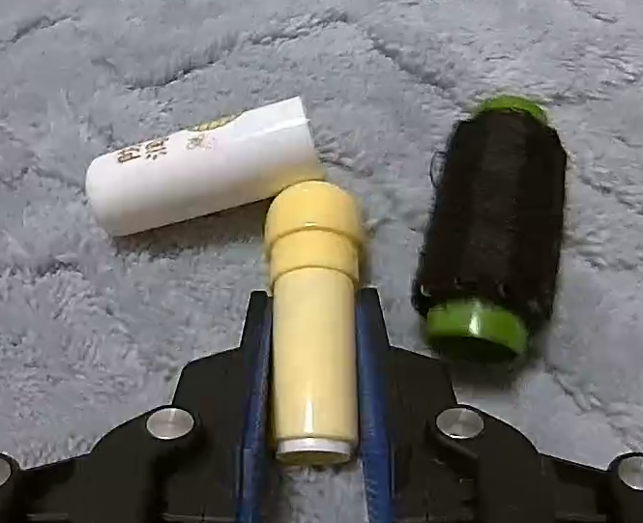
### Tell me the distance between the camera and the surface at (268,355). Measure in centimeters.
10.5 cm

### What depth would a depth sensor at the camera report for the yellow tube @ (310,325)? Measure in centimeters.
10.6 cm

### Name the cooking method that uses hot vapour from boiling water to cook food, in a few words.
Steaming

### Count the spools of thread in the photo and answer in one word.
One

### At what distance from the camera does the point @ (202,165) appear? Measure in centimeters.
12.2 cm

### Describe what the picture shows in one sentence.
A black gripper with blue-lined jaws is around a pale yellow tube on a fluffy grey surface, with a white cylinder and a spool of black thread lying nearby.

